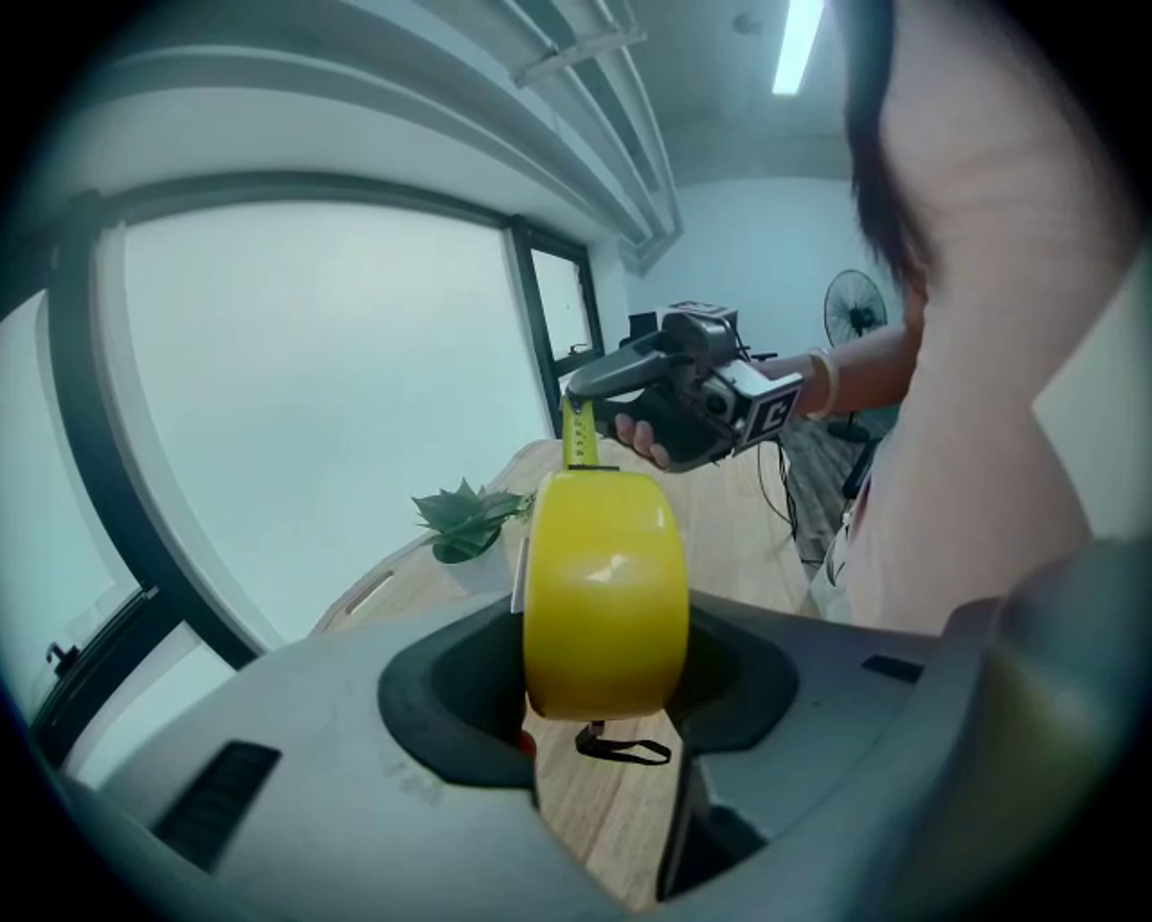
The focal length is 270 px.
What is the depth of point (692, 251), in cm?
215.5
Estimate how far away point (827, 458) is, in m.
1.604
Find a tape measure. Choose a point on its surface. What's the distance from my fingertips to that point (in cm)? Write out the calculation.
Where the fingertips would meet: pixel (599, 583), depth ≈ 11.0 cm
Tape measure: pixel (605, 591), depth ≈ 6.6 cm
Forward = object depth − fingertip depth = 6.6 − 11.0 = -4.4 cm
Right of the fingertips ≈ -0.1 cm
Down from the fingertips ≈ -1.9 cm
Distance = √(forward² + right² + down²) = √((-4.4)² + (-0.1)² + (-1.9)²) = 4.8 cm
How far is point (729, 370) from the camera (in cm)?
19.6
